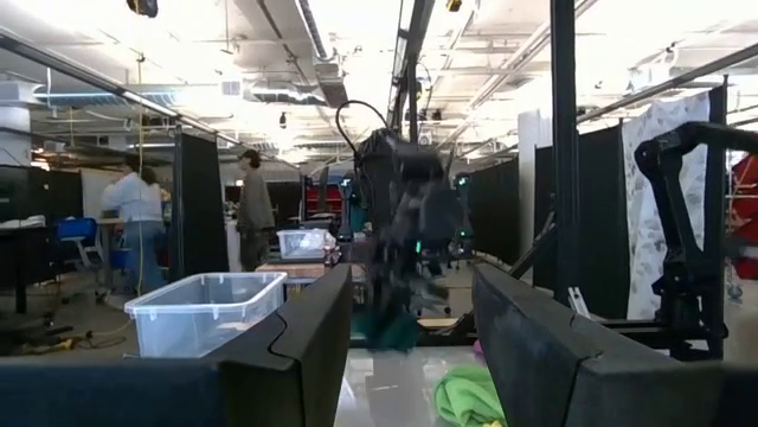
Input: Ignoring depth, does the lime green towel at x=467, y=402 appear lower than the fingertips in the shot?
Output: yes
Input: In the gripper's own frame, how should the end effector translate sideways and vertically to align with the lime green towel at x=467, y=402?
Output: 0.09 m right / 0.31 m down
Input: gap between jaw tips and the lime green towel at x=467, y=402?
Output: 0.42 m
